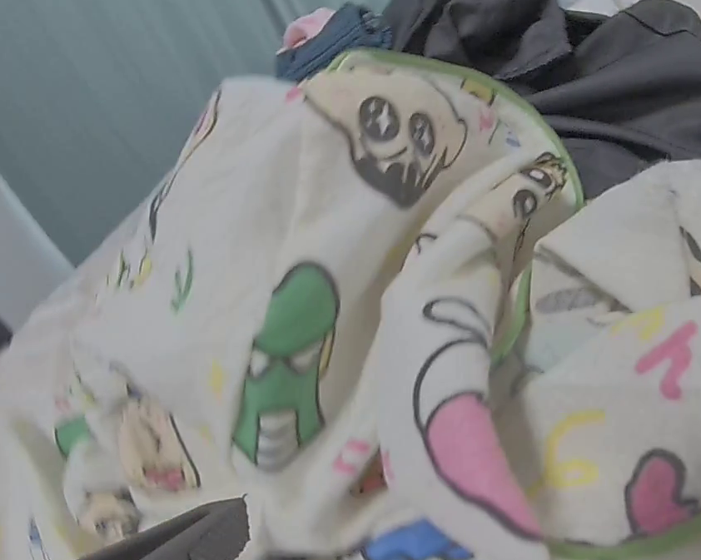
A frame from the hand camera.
Prompt: Can you tell how far the surface at (x=224, y=424) is from the camera in millimeters? Reply in plain English.
Response: Along the camera's viewing axis, the surface at (x=224, y=424) is 91 mm out.

Prompt: distance camera the surface at (x=380, y=126)
[millimeters] Reply in plain English.
Response: The image puts the surface at (x=380, y=126) at a depth of 93 mm.

Prompt: How far from the camera would you say the surface at (x=318, y=416) is in millimeters? Reply in plain English.
Response: The surface at (x=318, y=416) sits 89 mm from the camera.

Prompt: What's the distance from my viewpoint to the surface at (x=240, y=246) in millimeters? Reply in plain English.
Response: From where the picture was taken, the surface at (x=240, y=246) is about 90 mm away.

Prompt: Has the surface at (x=146, y=94) got more than 3000 mm of space between it and the camera? Answer yes or no.
Response: No

Prompt: how far is it the surface at (x=146, y=94) to the surface at (x=318, y=416)
[millimeters] Reply in plain English.
Response: Measured point to point, the surface at (x=146, y=94) and the surface at (x=318, y=416) are 1725 mm apart.

Prompt: In three-dimensional space, how far apart are the surface at (x=240, y=246) and the surface at (x=380, y=126) in millimeters? Reply in plain English.
Response: As the crow flies, the surface at (x=240, y=246) to the surface at (x=380, y=126) is 40 mm.

